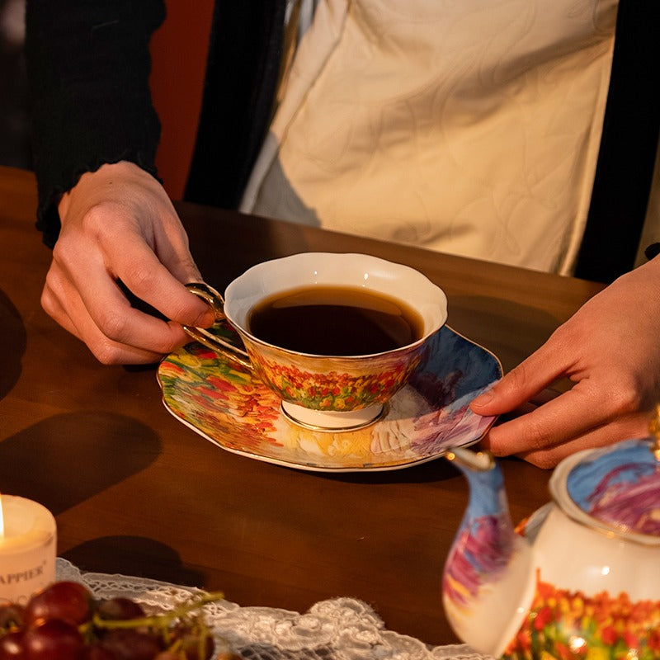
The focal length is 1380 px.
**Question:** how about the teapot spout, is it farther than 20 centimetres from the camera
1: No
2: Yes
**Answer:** 2

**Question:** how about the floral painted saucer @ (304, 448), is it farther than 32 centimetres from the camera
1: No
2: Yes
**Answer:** 2

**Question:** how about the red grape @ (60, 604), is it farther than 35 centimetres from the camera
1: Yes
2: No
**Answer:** 1

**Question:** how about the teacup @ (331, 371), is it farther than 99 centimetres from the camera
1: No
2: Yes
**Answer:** 1

